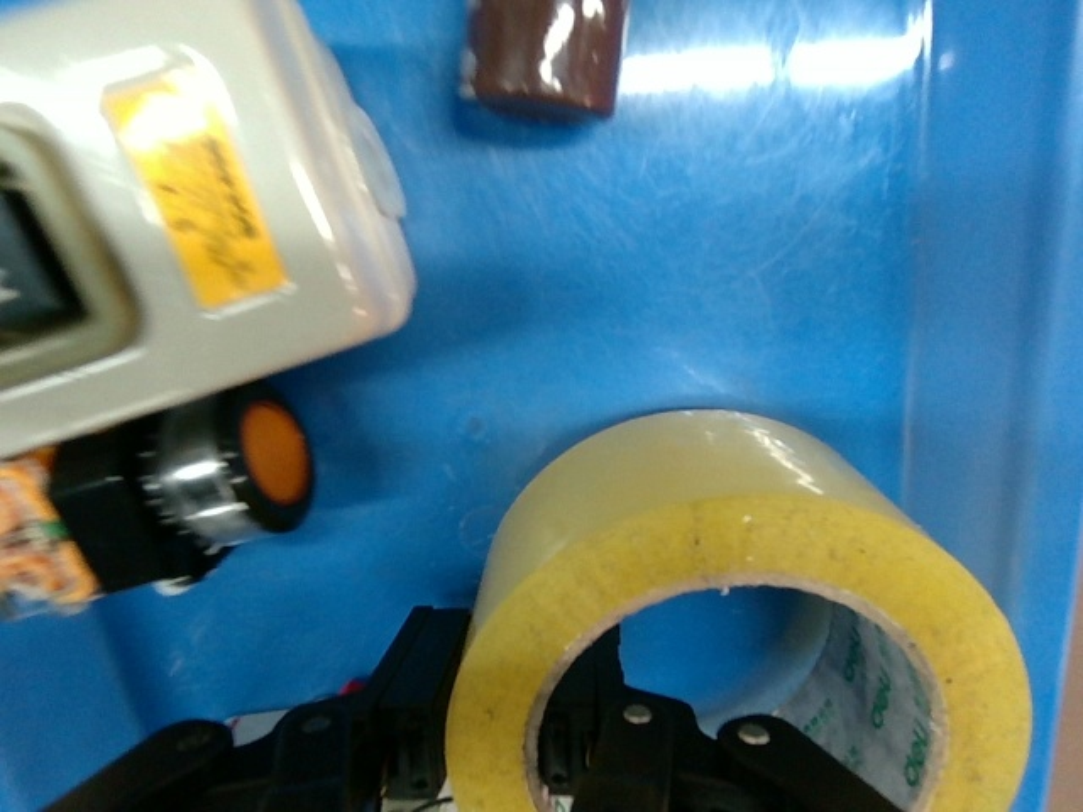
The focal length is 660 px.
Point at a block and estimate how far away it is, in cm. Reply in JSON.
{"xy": [542, 51], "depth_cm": 11.1}
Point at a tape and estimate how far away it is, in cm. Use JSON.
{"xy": [745, 560], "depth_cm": 10.4}
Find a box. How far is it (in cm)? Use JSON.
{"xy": [154, 222], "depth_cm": 9.4}
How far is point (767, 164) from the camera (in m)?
0.141
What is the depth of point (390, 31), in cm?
13.1
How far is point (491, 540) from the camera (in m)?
0.167
